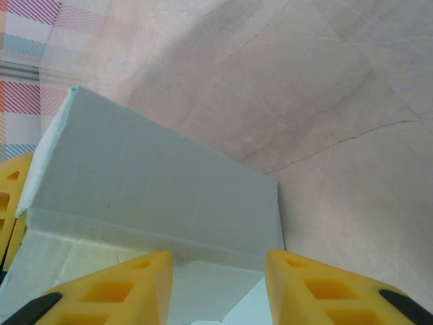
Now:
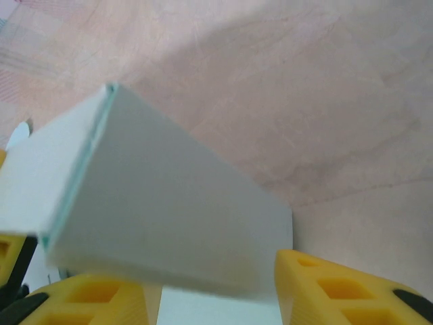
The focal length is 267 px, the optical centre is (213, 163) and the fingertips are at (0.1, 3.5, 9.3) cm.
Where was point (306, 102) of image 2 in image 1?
[277, 71]
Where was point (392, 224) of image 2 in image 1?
[357, 175]
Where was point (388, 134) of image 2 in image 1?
[348, 88]
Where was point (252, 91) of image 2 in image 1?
[233, 69]
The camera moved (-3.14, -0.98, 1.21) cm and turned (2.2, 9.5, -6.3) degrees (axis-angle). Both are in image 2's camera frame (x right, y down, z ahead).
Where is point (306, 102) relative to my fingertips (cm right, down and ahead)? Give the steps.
In image 1: (277, 71)
Lens distortion: small
With the camera's turn undone = (277, 71) rotated by (-2.2, -9.5, 6.3) degrees = (240, 90)
Parallax in x = 240 - 306 = -66 px
Pixels from centre = 240 - 213 = 27 px
Depth = (focal length * move right - pixels from centre * move ahead) / parallax = (267 * (-3.14) - 27 * 1.21) / (-66) = (-838.38 - 32.67) / (-66) = -871.05 / (-66) = 13.2 cm
Right of the camera = (x - centre x) * depth / focal length = (306 - 213) * 13.2 / 267 = 4.6 cm
Down from the camera = (y - centre y) * depth / focal length = (102 - 163) * 13.2 / 267 = -3.0 cm
From the fingertips = (right, down, depth) - fingertips = (4.6, -3.0, 13.2) - (0.1, 3.5, 9.3) = (4.5, -6.5, 3.9) cm
If I closed now, would that point be between the fingertips? no
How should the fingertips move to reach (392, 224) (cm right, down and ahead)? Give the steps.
In image 1: (357, 175)
Lens distortion: small
With the camera's turn undone = (357, 175) rotated by (-2.2, -9.5, 6.3) degrees = (302, 196)
Parallax in x = 302 - 392 = -90 px
Pixels from centre = 302 - 213 = 89 px
Depth = (focal length * move right - pixels from centre * move ahead) / parallax = (267 * (-3.14) - 89 * 1.21) / (-90) = (-838.38 - 107.69) / (-90) = -946.07 / (-90) = 10.5 cm
Right of the camera = (x - centre x) * depth / focal length = (392 - 213) * 10.5 / 267 = 7.0 cm
Down from the camera = (y - centre y) * depth / focal length = (224 - 163) * 10.5 / 267 = 2.4 cm
From the fingertips = (right, down, depth) - fingertips = (7.0, 2.4, 10.5) - (0.1, 3.5, 9.3) = (6.9, -1.1, 1.2) cm
If I closed now, would that point be between the fingertips? no
